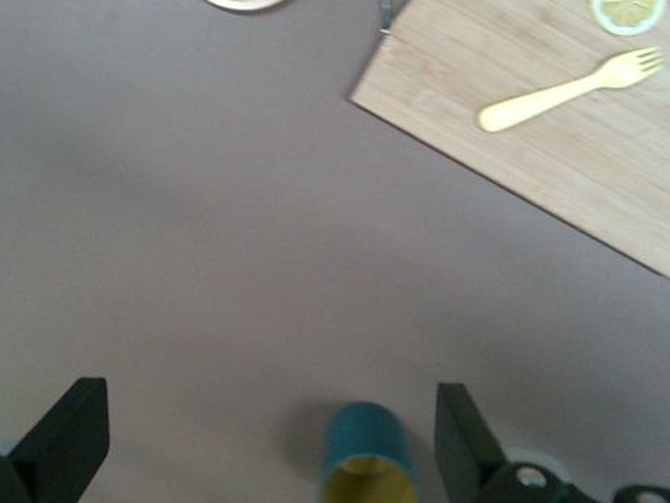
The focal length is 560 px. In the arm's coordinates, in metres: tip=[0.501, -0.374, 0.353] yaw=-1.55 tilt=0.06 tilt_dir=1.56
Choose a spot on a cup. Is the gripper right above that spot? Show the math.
Cup: at (368, 476)
Where the gripper would land: (320, 235)
Offset right in the picture ≈ 0.040 m
Offset up in the picture ≈ -0.224 m
Picture right, in the arm's axes = (cos(yaw), sin(yaw)) = (cos(-1.55), sin(-1.55)) = (0.021, -1.000)
Picture up, in the arm's axes = (-sin(yaw), cos(yaw)) = (1.000, 0.021)
Move = offset right × picture right + offset up × picture up = 0.040 × (0.021, -1.000) + (-0.224) × (1.000, 0.021) = (-0.223, -0.045) m
New position = tip + move = (0.501, -0.374) + (-0.223, -0.045) = (0.278, -0.419) m
Length of the move = √((-0.223)² + (-0.045)²) = 0.227 m
Lined up (within 0.02 m)? 0.227 ≥ 0.02, so no
